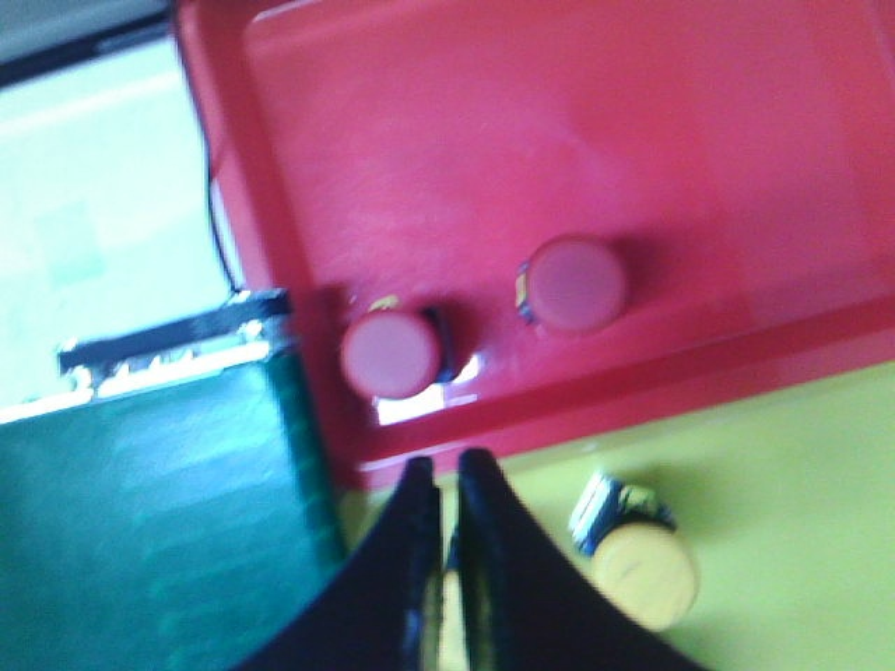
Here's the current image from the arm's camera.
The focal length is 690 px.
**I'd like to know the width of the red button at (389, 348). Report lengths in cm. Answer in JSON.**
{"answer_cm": 3.7}

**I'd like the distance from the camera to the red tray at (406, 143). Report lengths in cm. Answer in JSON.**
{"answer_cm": 33.4}

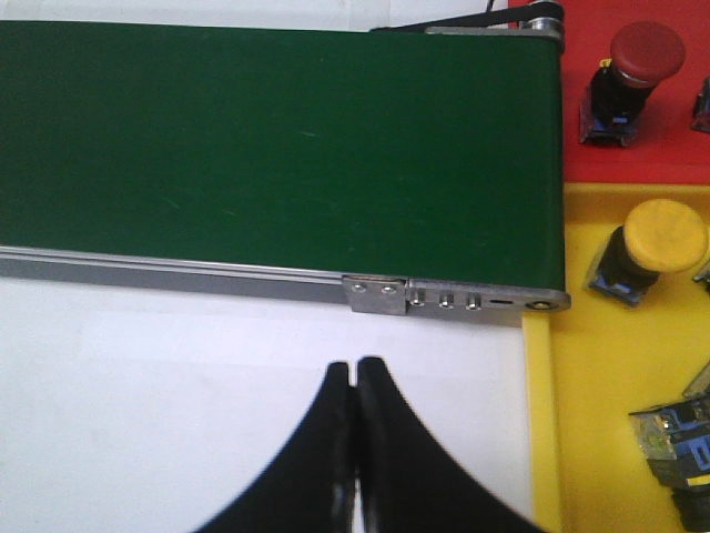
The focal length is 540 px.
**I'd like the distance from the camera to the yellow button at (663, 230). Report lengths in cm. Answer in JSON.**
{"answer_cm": 26.4}

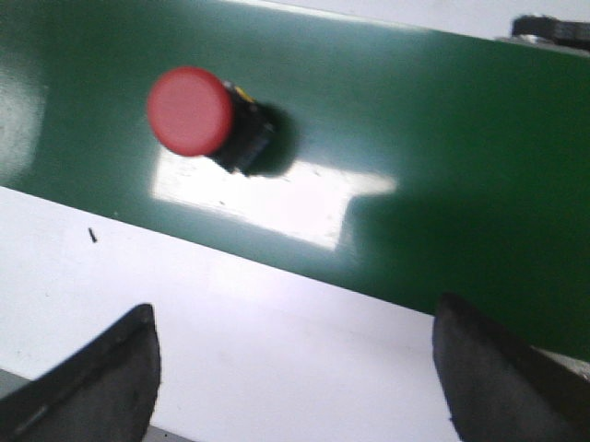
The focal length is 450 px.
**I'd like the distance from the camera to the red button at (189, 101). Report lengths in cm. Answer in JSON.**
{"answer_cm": 16.9}

